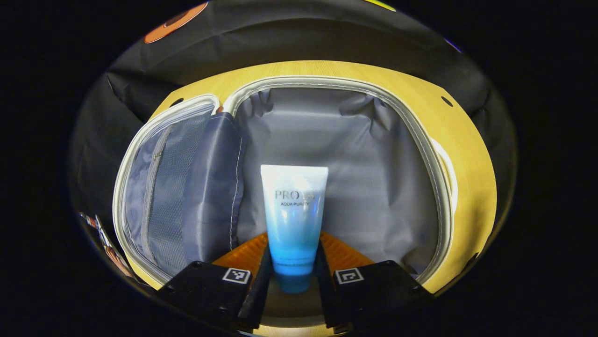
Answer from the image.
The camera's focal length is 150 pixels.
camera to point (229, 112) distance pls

Roughly 13.2 cm.

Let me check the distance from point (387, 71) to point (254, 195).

Roughly 52.5 cm.

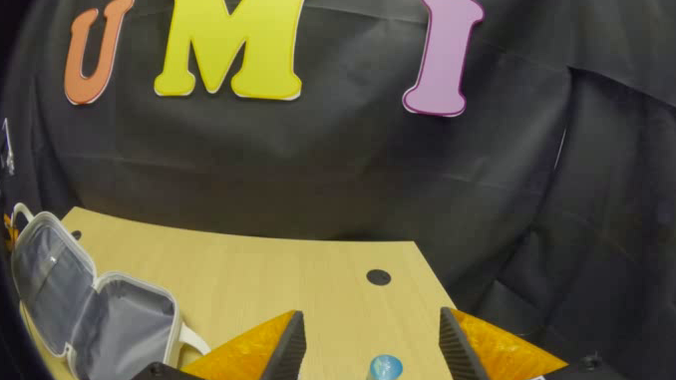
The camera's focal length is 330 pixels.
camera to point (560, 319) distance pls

Roughly 75.8 cm.

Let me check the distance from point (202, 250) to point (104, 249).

Roughly 25.2 cm.

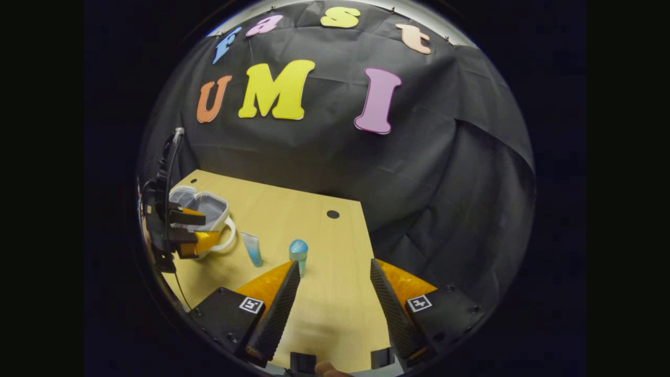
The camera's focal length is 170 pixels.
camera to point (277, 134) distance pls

Roughly 66.3 cm.

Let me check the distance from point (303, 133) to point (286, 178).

Roughly 25.8 cm.

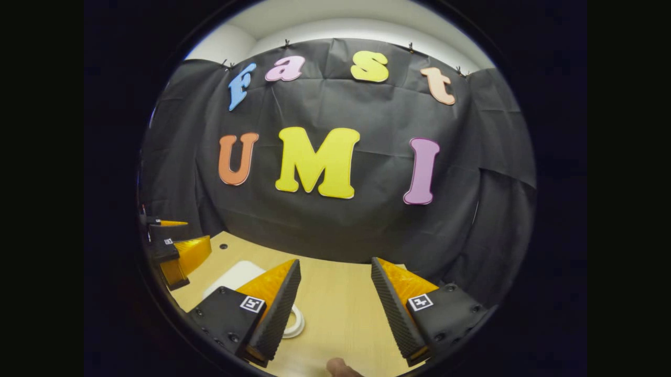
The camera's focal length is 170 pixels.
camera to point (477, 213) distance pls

Roughly 66.1 cm.

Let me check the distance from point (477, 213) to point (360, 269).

Roughly 69.2 cm.

